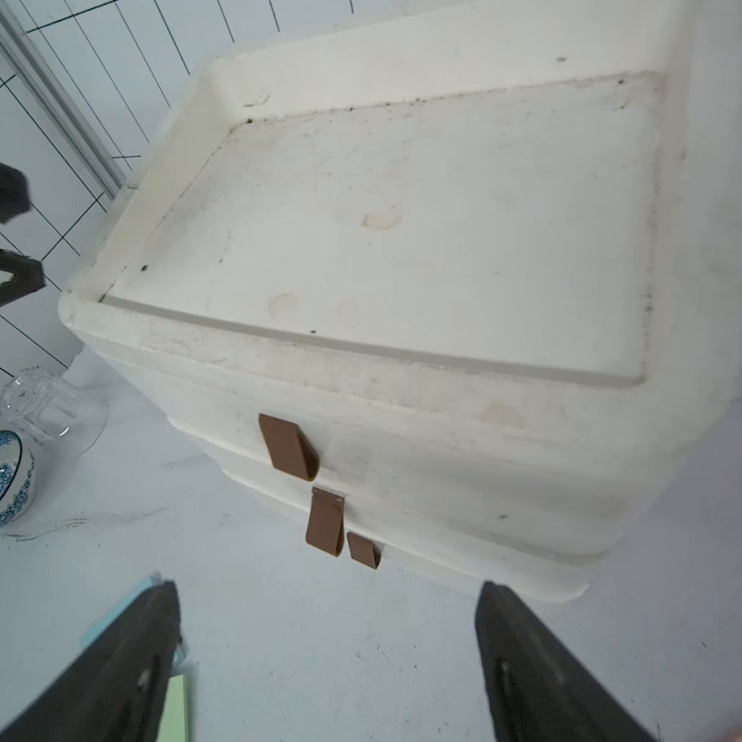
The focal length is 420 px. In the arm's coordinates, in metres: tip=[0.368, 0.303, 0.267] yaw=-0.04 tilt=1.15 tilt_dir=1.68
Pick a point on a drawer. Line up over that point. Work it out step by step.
Drawer: at (392, 225)
Going straight down, the gripper lands at: (438, 684)
Offset right in the picture ≈ 0.025 m (measured parallel to the ground, though from here the point appears left of the landing spot)
Offset up in the picture ≈ 0.140 m
Picture right, in the arm's axes = (cos(yaw), sin(yaw)) = (cos(-0.04), sin(-0.04)) = (0.999, -0.040)
Picture up, in the arm's axes = (-sin(yaw), cos(yaw)) = (0.040, 0.999)
Move = offset right · picture right + offset up · picture up = 0.025 · (0.999, -0.040) + 0.140 · (0.040, 0.999) = (0.031, 0.139) m
Target = tip + move = (0.368, 0.303) + (0.031, 0.139) = (0.399, 0.442) m
Length of the move = √(0.031² + 0.139²) = 0.142 m
Lined up to begin with (within 0.02 m)? 0.142 ≥ 0.02, so no
